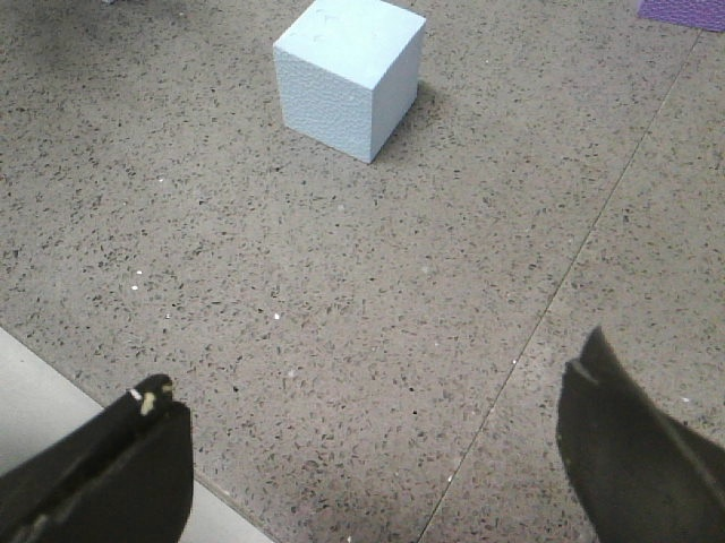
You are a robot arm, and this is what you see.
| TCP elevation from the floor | 5.2 in. |
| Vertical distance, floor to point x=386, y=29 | 2.2 in. |
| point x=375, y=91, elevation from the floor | 2.0 in. |
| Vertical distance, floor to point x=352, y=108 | 1.5 in. |
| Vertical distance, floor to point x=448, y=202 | 0.0 in. |
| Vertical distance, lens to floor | 9.8 in. |
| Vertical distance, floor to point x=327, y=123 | 0.7 in. |
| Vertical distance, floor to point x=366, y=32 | 2.2 in. |
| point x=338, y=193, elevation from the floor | 0.0 in. |
